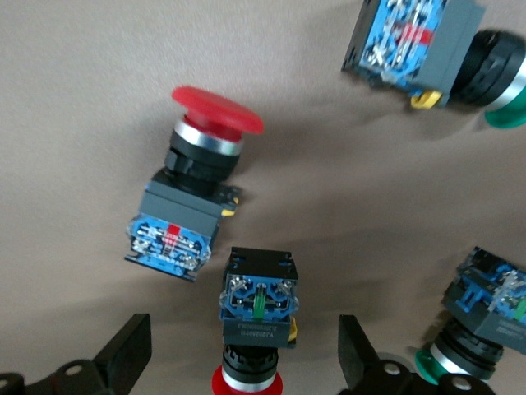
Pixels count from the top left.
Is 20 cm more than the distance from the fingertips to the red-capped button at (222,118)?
Yes
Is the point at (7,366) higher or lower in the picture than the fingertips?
Lower
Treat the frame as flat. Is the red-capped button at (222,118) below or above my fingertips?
Above
